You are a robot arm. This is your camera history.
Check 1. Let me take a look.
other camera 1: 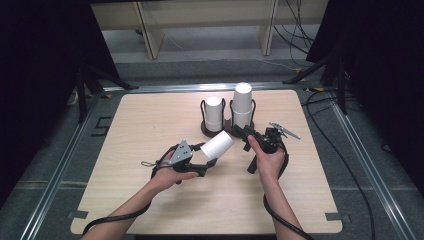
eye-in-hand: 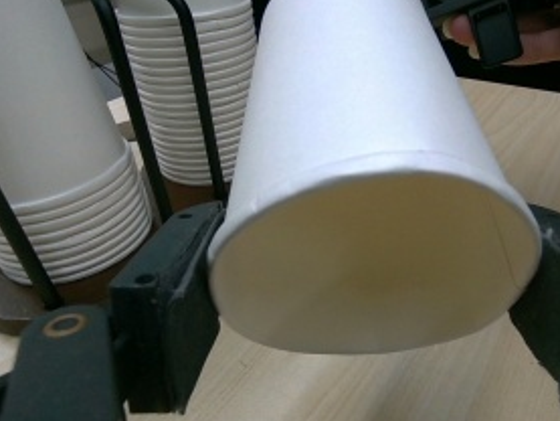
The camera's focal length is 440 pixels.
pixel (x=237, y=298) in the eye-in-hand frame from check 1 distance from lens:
80 mm
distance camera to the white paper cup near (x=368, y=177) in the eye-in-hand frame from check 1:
58 mm
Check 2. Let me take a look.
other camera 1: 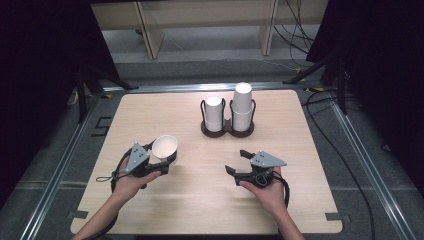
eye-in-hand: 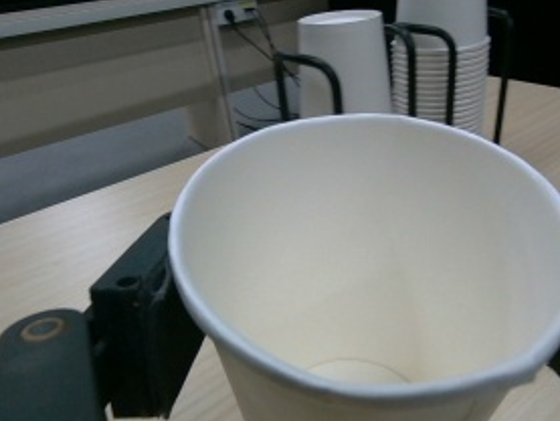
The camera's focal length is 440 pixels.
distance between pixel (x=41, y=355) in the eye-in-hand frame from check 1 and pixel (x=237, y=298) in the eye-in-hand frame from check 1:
30 mm
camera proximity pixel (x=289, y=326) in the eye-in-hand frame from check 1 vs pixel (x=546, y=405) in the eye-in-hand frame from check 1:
pixel (x=289, y=326) in the eye-in-hand frame from check 1
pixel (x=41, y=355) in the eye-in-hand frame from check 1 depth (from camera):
60 mm
